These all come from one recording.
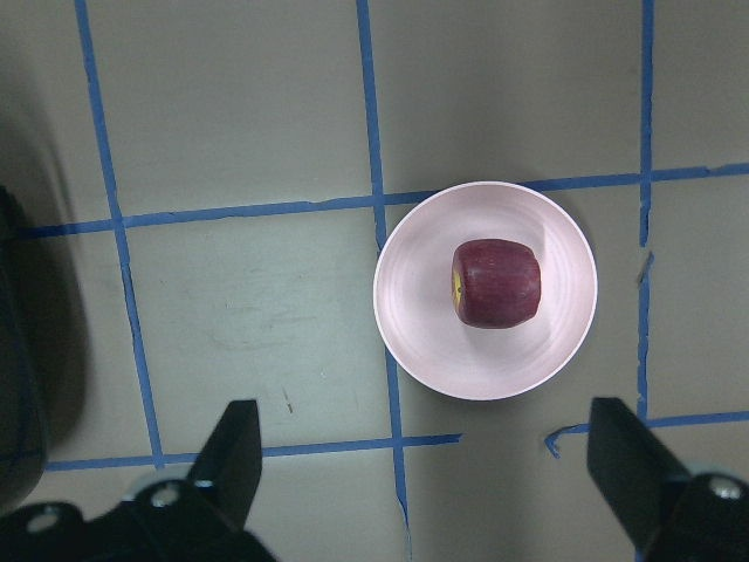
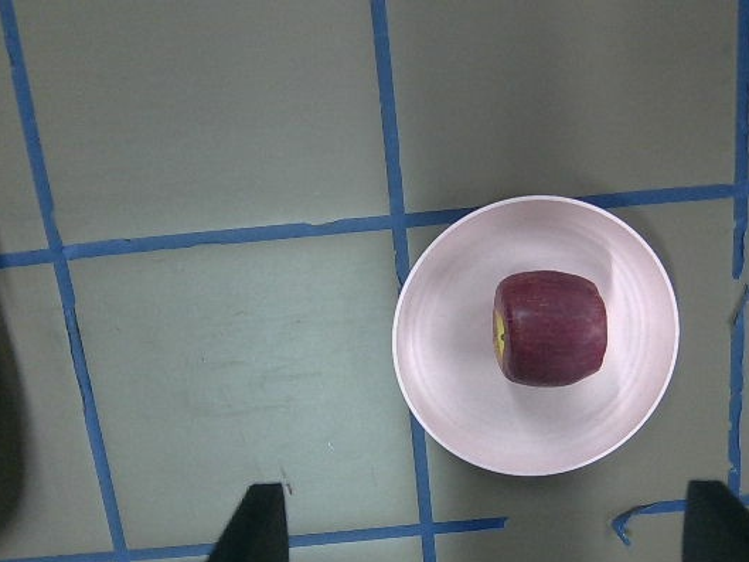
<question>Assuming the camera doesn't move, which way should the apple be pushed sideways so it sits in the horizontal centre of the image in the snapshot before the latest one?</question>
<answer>left</answer>
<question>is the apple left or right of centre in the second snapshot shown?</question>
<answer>right</answer>
